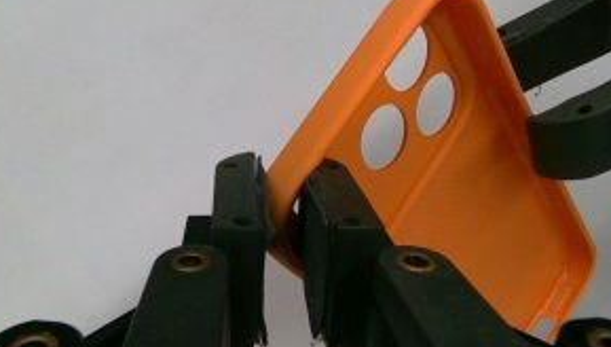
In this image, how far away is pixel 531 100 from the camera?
333 millimetres

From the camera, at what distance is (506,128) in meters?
0.143

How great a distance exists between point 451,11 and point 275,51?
23.8 centimetres

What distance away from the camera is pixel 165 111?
0.292 m

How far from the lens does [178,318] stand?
0.194ft

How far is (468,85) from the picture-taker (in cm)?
12.7

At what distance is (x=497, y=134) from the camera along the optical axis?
0.143 m

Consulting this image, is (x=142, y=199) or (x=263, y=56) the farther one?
(x=263, y=56)

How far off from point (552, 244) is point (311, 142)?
0.128m

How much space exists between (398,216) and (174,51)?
0.805ft

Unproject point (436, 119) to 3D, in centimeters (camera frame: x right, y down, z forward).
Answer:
(8.4, -3.5, 31.3)

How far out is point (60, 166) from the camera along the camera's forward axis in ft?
0.845

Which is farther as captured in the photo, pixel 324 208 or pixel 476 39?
pixel 476 39

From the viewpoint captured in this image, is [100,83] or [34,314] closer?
[34,314]

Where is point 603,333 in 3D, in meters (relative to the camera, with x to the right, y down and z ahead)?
(0.039, 0.021, 0.065)

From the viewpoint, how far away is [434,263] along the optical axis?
0.248ft

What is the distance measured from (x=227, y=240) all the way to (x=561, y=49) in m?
0.133

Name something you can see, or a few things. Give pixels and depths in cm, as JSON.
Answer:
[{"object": "orange case", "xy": [480, 189], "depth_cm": 15.2}]
